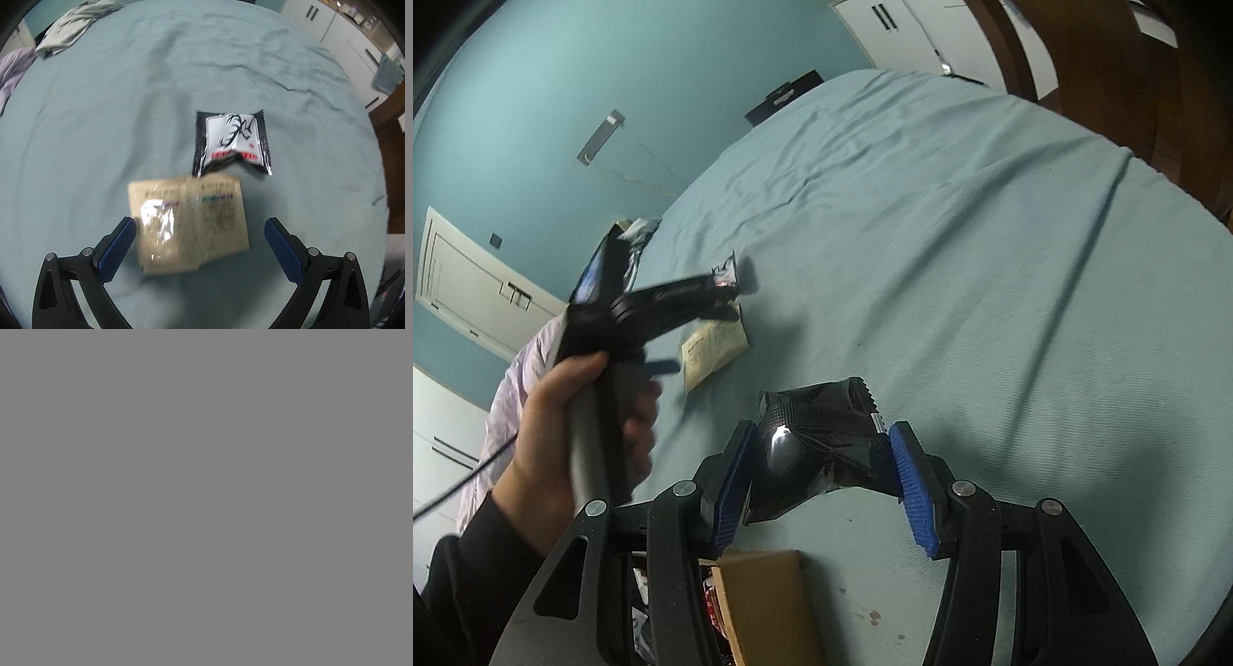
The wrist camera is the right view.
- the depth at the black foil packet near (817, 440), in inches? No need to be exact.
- 4 in
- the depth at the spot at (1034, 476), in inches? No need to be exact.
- 5 in
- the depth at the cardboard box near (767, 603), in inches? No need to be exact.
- 6 in
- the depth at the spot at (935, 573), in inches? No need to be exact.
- 5 in
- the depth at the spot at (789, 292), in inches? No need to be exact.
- 12 in
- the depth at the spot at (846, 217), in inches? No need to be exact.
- 12 in
